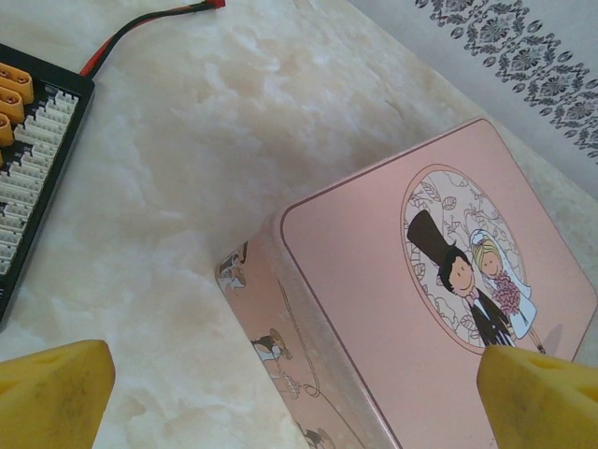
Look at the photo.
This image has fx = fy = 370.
Question: With sorted(objs, key=lambda o: -o.x), would the black connector board at [29, 177] appear after or before a detection at the image's centre column?
Answer: after

Question: Which side border of the image, right or left, has more space between it and the black connector board at [29, 177]?
Answer: right

Question: Suppose the lens faces south horizontally: is the pink tin at [421, 280] more to the east or west of the image centre?
Answer: west

